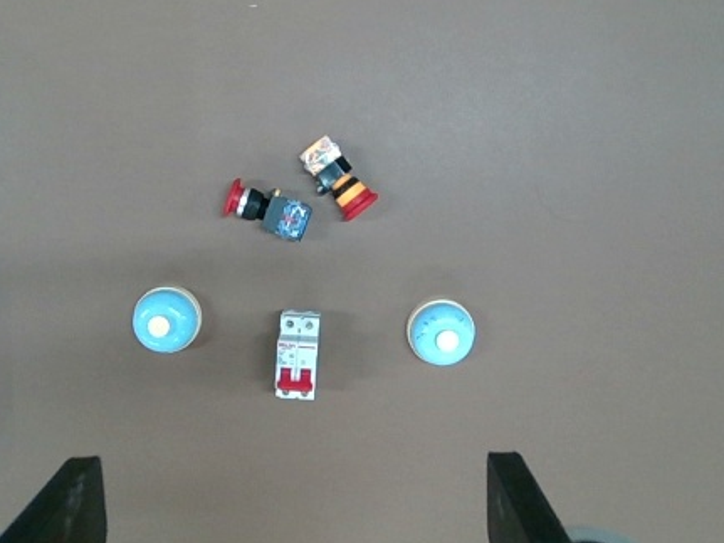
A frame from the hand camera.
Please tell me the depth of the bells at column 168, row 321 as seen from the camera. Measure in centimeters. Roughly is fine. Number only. 59
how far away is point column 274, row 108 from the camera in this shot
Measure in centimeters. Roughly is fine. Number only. 61
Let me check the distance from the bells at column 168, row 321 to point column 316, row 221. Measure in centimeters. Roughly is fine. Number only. 17
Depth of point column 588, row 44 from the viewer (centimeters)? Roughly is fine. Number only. 61
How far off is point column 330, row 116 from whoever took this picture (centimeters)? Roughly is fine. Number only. 61
